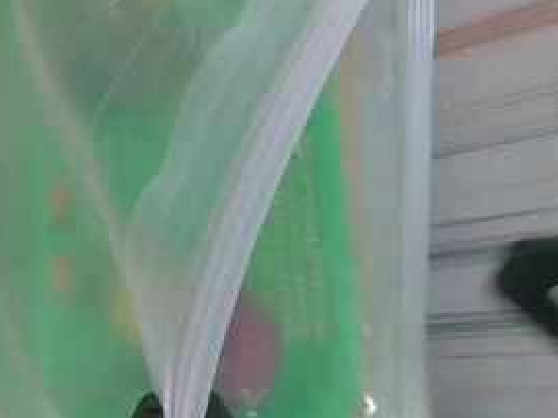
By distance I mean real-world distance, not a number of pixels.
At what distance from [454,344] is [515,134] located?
0.227m

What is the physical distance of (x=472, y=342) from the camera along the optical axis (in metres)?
0.873

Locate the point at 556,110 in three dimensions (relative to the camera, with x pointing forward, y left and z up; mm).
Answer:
(826, -270, 99)

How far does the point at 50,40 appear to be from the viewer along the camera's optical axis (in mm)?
437

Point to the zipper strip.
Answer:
(283, 99)

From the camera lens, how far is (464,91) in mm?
878

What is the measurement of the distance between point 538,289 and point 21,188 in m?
0.299

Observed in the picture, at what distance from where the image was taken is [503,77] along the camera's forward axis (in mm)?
854

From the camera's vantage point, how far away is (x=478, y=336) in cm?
86.9

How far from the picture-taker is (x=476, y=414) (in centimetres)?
87.1

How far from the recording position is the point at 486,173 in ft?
2.836

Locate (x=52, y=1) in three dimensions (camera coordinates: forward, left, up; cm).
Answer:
(43.9, 12.9, 11.9)

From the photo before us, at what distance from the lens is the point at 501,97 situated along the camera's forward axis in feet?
2.808
